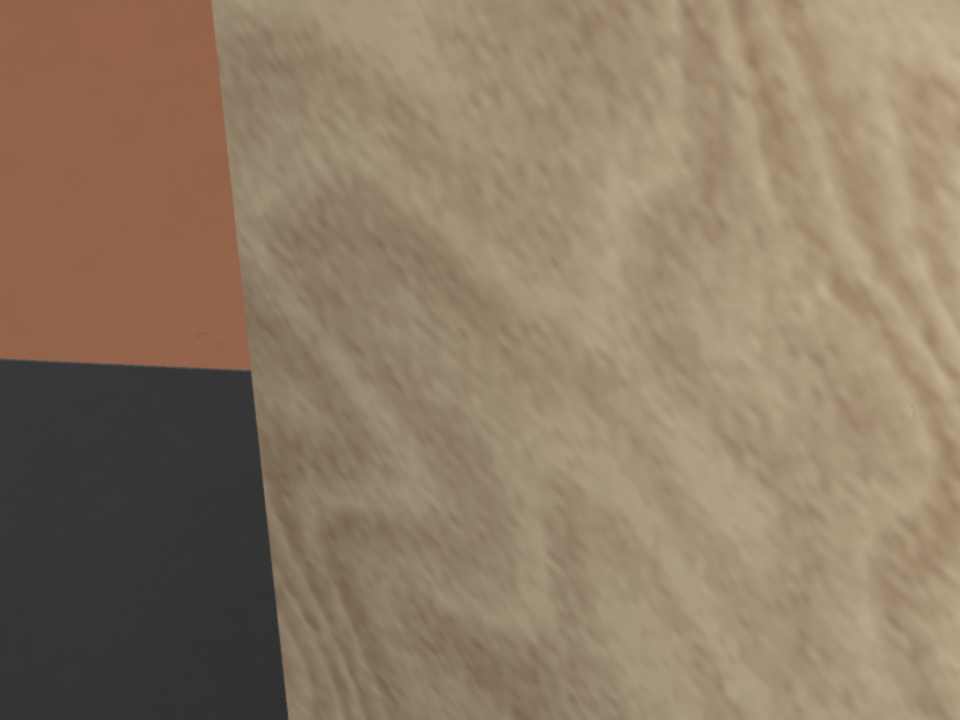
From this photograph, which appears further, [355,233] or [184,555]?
[184,555]

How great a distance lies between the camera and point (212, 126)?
1989mm

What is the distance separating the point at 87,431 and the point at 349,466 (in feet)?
1.108

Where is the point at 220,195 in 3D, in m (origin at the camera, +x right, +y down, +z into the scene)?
(-0.117, -0.074, 1.963)

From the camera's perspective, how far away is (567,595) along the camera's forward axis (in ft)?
1.903

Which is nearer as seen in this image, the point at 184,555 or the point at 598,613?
the point at 598,613

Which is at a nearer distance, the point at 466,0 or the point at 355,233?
the point at 466,0

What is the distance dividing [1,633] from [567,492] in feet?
1.216

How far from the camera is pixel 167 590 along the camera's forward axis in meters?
0.919

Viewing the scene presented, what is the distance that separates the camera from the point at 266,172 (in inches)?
22.80

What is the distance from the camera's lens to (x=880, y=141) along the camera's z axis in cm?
45.2

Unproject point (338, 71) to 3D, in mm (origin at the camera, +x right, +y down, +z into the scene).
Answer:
(-18, -36, 544)

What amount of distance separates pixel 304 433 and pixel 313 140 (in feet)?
0.230

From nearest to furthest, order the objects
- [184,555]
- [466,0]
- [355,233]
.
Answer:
[466,0], [355,233], [184,555]

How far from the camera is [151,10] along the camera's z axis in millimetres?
2034

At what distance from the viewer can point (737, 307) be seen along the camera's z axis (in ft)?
1.630

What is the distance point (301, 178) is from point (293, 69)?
22 mm

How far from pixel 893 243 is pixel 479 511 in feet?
0.449

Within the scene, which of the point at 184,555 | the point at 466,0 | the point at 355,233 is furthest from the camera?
the point at 184,555

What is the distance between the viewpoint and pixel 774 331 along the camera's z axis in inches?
19.42

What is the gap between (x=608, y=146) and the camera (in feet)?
1.639

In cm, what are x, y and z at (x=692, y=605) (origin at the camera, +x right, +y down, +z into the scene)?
(2.7, 3.1, 55.1)

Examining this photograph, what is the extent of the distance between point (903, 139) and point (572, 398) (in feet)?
0.345
